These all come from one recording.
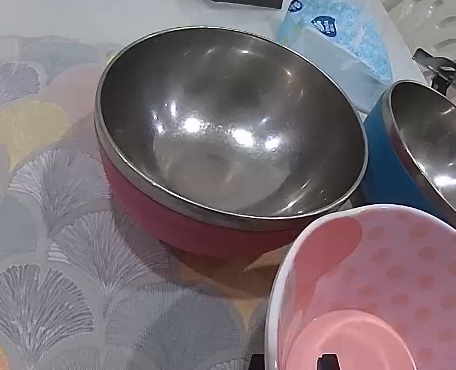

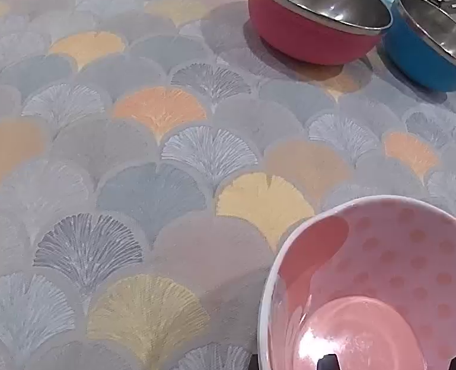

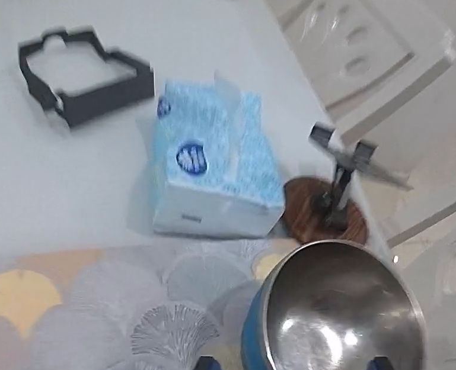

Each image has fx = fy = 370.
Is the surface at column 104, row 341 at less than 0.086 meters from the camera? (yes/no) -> No
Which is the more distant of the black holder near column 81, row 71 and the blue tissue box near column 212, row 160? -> black holder
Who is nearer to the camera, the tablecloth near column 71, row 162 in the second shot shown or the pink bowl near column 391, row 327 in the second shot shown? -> pink bowl
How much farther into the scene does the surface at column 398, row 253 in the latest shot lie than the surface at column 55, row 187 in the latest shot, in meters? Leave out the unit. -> 0.128
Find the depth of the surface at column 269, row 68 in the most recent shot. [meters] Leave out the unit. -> 0.480
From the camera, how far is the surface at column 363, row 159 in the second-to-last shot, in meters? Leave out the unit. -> 0.249
